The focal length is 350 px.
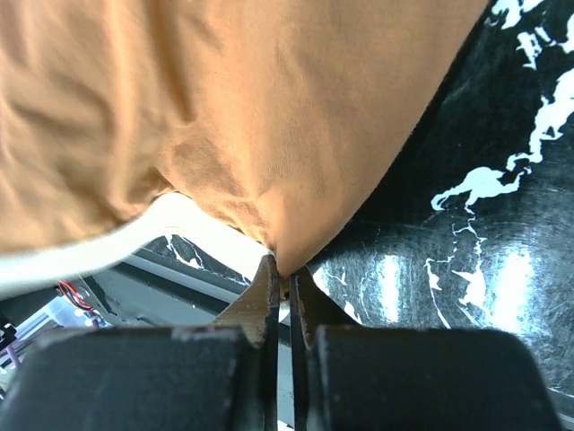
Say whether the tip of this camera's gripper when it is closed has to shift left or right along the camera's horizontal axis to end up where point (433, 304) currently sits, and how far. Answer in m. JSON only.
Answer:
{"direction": "right", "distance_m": 0.053}

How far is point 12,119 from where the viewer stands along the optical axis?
16.3cm

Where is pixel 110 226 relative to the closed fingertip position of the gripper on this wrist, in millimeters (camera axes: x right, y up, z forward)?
(-97, 15, 43)

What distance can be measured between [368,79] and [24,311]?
0.417m

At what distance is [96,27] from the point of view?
0.398 ft

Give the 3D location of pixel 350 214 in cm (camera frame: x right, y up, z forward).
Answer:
(2.0, 0.2, 11.7)

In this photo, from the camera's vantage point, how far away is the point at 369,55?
8.3cm

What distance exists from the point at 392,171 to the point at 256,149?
1.77 inches

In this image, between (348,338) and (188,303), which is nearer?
(348,338)

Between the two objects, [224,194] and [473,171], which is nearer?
[473,171]

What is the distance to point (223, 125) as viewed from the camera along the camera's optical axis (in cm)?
12.2

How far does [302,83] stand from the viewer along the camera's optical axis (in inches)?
3.76

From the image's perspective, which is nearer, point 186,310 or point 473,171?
point 473,171

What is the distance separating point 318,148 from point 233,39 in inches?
1.56

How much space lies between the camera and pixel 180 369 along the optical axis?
1.31 inches

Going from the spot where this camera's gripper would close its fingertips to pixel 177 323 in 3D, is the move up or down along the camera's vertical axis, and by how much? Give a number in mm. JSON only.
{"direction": "down", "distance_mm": 66}

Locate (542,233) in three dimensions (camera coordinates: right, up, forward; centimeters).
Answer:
(6.5, -0.4, 9.0)

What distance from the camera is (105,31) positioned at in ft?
0.395

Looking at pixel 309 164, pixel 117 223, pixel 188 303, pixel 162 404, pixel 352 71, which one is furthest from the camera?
pixel 188 303

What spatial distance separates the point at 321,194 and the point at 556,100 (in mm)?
64

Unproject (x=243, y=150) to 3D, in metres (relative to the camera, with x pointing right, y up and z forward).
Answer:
(-0.016, 0.024, 0.123)

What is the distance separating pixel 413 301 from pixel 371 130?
0.069m

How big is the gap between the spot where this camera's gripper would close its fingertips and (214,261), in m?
0.058

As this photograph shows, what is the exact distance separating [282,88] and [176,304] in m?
0.209

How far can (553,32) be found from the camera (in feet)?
0.219

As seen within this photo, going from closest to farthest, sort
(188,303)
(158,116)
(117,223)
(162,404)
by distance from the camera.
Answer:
(162,404)
(158,116)
(117,223)
(188,303)

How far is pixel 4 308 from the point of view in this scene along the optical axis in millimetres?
343
